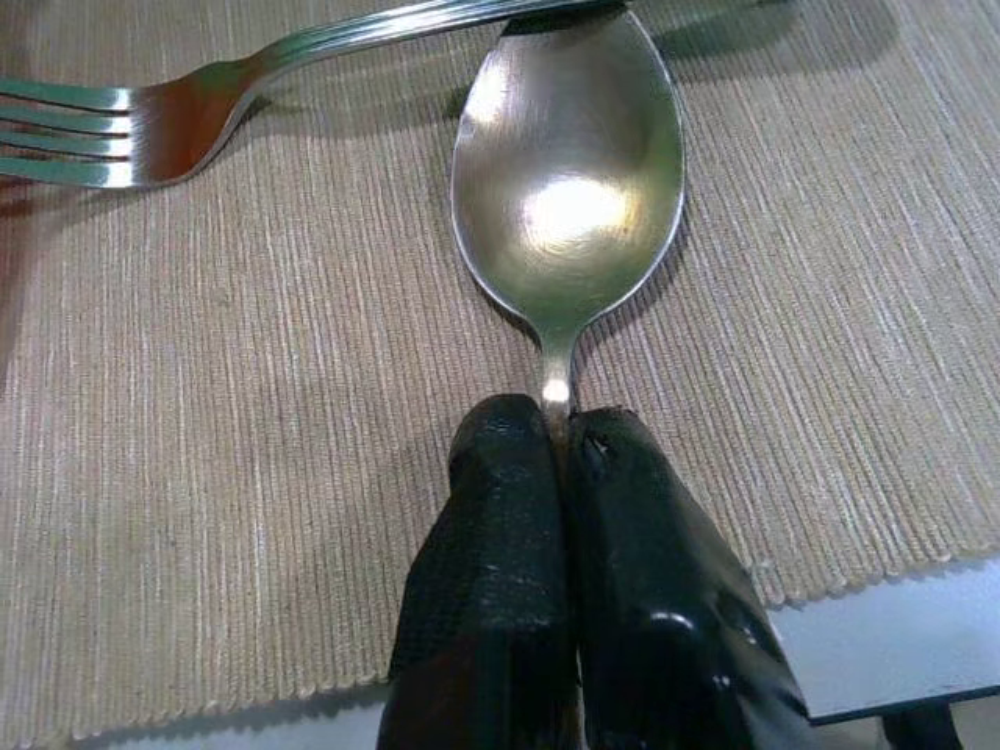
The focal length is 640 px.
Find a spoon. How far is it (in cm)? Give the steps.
Pixel: (569, 171)
Edge pixels: (450, 210), (682, 210)
Span in the image = 682 - 450 = 232 px
Actual span ~ 4.2 cm
Depth = focal length * actual span / span in the image = 640 * 4.2 / 232 = 11.6 cm
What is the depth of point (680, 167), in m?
0.114
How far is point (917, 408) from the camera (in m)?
0.104
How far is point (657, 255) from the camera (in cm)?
11.3
